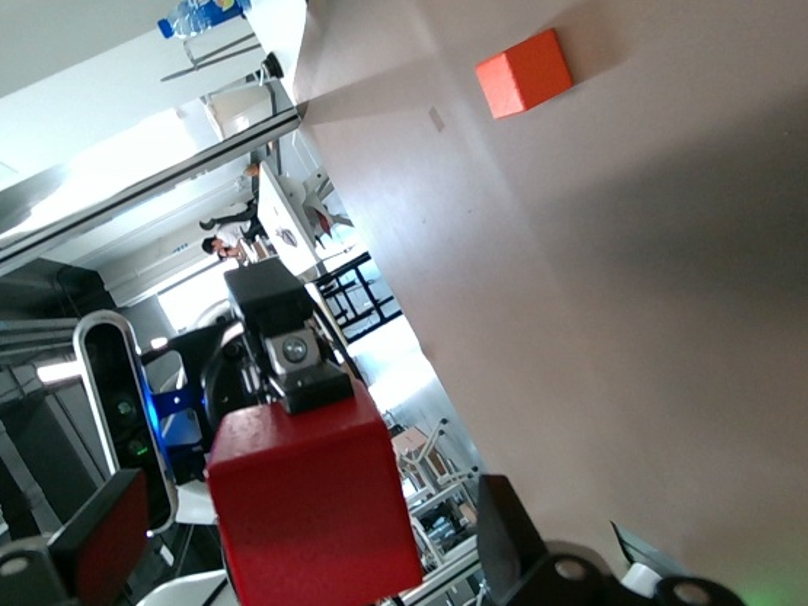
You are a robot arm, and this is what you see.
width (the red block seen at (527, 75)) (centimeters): 6.6
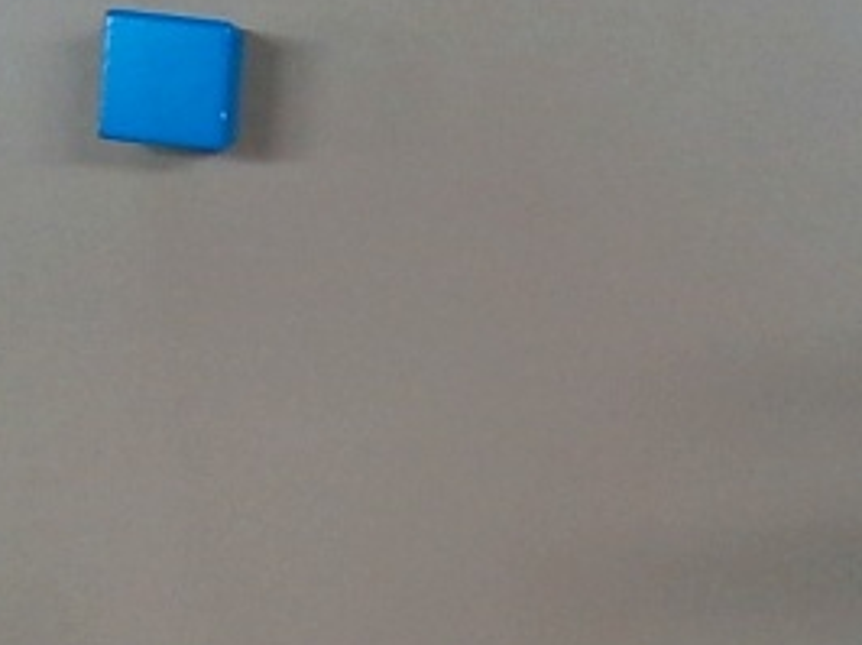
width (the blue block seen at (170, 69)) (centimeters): 5.3
